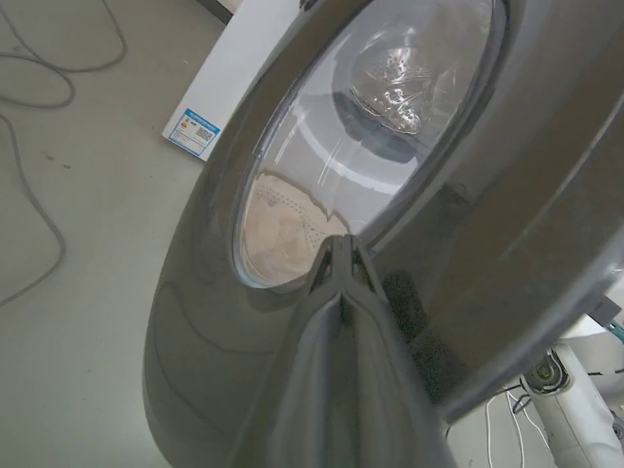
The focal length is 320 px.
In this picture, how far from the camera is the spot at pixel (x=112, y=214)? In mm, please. 591 mm
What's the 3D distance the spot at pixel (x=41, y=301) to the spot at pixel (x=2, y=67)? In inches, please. 15.8 in
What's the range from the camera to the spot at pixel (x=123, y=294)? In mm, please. 563 mm
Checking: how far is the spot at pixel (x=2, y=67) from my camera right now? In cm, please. 54.9 cm
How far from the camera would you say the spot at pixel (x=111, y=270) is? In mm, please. 564 mm
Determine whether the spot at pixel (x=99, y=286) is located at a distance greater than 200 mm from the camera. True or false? true
